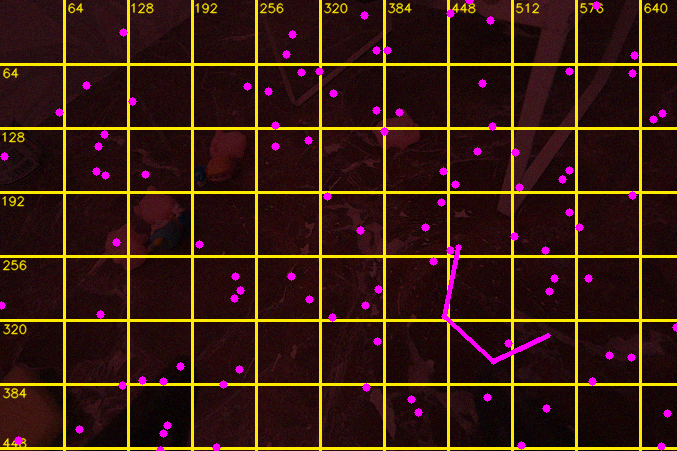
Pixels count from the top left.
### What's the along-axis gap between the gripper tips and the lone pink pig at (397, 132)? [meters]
I'd say 0.263 m.

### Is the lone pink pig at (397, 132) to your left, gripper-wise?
no

